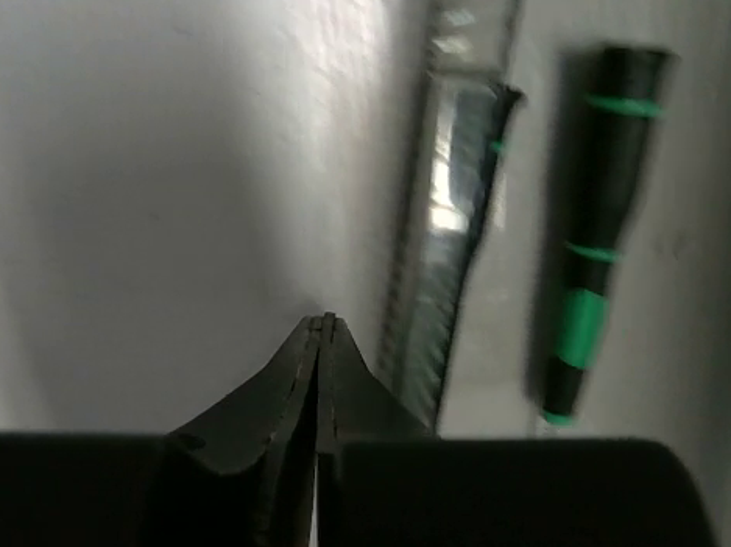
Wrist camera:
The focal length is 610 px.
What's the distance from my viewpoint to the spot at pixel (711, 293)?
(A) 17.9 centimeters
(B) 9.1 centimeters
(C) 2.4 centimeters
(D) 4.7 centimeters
A

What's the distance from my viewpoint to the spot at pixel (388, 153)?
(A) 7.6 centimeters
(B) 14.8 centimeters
B

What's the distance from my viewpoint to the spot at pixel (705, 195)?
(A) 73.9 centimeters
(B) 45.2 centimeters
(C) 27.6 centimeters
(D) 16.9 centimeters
D

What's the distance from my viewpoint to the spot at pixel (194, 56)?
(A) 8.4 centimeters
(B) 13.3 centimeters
B

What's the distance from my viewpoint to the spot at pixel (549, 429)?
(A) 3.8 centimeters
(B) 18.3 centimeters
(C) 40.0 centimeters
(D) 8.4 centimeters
B

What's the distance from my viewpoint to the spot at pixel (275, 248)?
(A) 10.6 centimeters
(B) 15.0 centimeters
B

